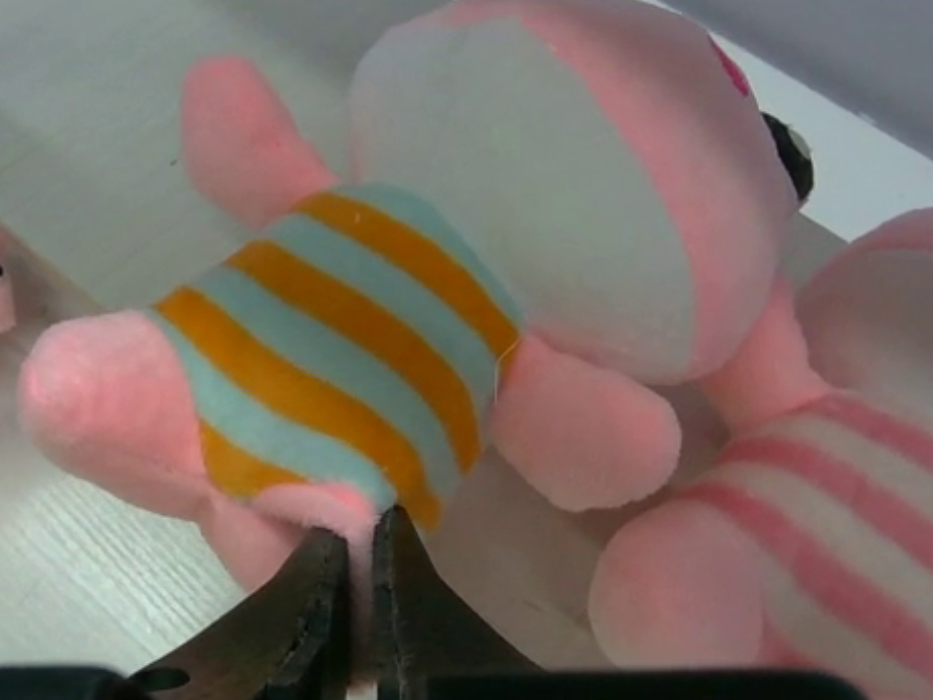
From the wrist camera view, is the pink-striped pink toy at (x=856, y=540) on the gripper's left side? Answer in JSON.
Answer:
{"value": false}
